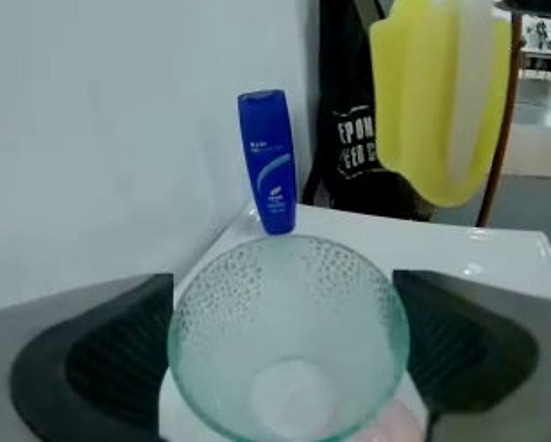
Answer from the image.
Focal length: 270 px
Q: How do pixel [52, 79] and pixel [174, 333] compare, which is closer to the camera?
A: pixel [174, 333]
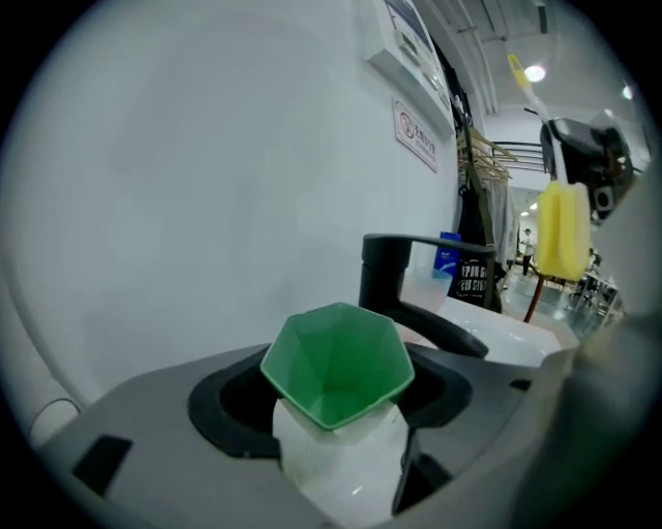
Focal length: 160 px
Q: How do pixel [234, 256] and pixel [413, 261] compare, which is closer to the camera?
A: pixel [234, 256]
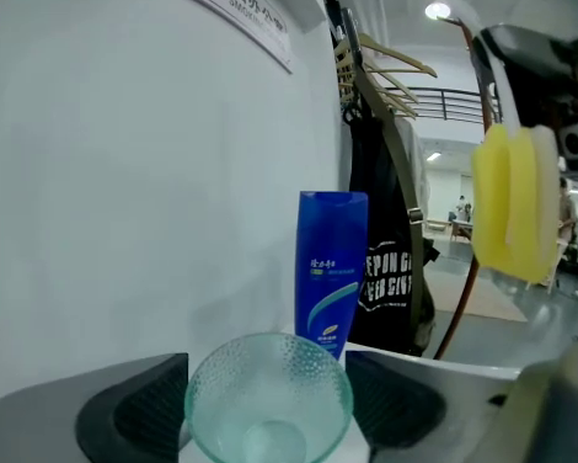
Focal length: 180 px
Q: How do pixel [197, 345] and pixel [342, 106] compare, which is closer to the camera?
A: pixel [197, 345]
